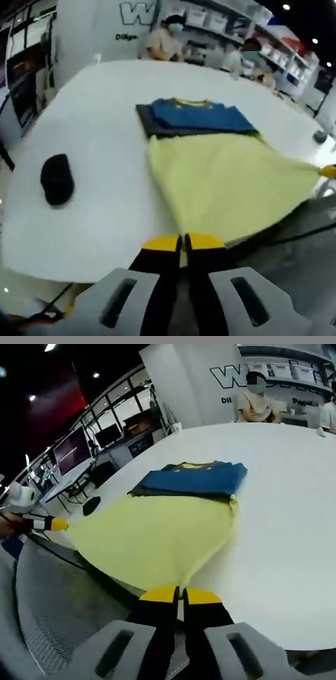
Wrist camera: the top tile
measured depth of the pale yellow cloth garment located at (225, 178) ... 24.2 cm
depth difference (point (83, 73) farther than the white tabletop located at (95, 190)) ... 39.8 cm
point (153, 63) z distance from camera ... 82.7 cm
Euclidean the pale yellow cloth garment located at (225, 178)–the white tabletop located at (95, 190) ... 22.1 cm
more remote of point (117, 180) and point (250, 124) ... point (250, 124)
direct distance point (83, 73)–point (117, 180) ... 79.7 cm
